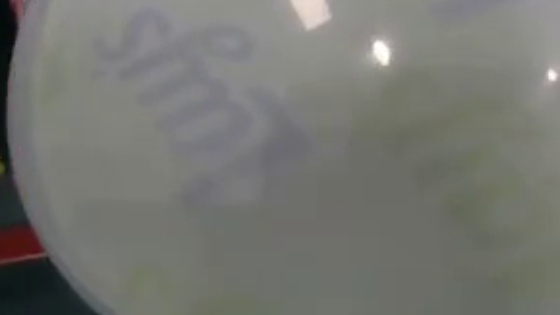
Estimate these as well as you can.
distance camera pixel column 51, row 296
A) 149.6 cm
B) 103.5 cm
B
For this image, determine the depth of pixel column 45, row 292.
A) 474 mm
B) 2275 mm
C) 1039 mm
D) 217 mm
C
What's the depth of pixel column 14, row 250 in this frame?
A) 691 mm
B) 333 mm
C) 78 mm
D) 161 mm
A
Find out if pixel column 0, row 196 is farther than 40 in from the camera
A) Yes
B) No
B
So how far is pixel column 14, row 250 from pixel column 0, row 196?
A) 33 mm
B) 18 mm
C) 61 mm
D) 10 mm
C
